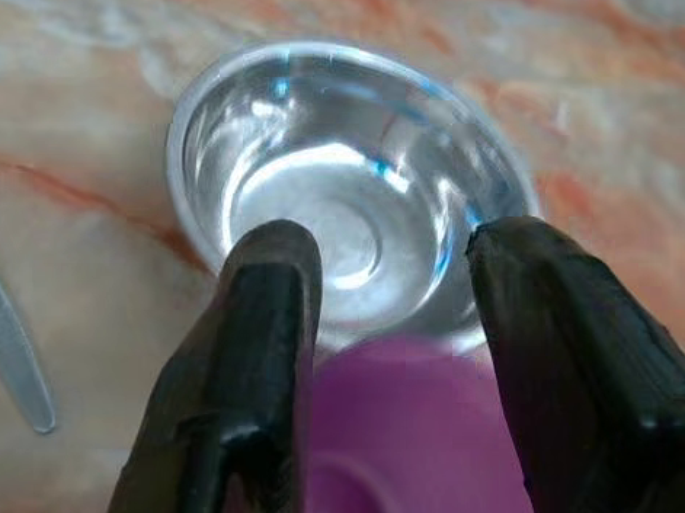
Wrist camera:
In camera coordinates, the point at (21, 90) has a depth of 23.9 cm.
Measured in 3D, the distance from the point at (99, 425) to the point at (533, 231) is 15.5 cm.
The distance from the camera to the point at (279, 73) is 23.8 cm.
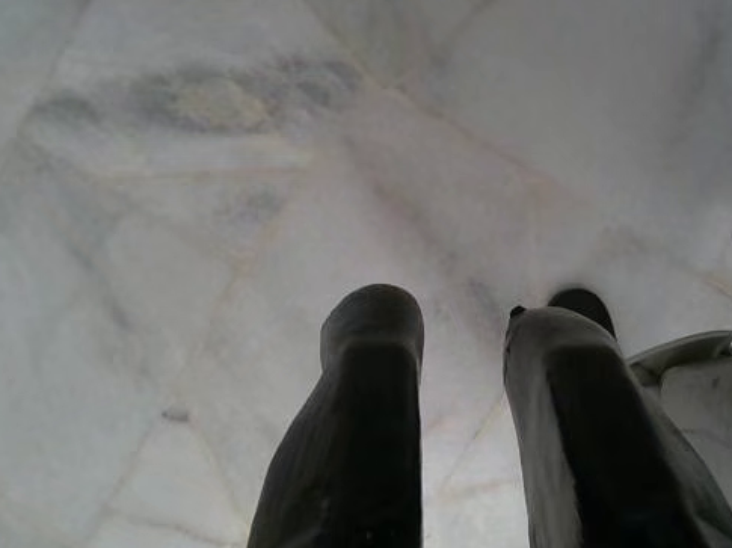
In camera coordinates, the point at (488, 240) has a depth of 61.3 cm.
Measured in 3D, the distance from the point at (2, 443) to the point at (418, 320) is 79.9 cm.
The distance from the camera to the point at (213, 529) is 69.7 cm.
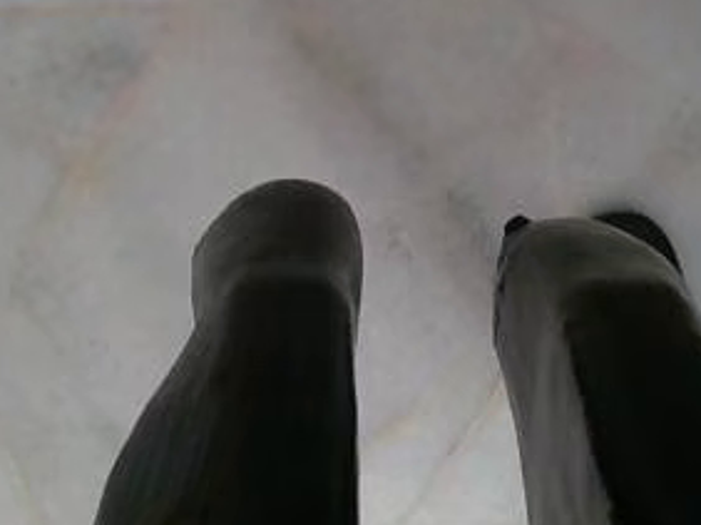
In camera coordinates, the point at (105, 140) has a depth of 65.4 cm.
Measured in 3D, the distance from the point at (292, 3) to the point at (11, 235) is 24.2 cm.
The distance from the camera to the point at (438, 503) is 65.2 cm.
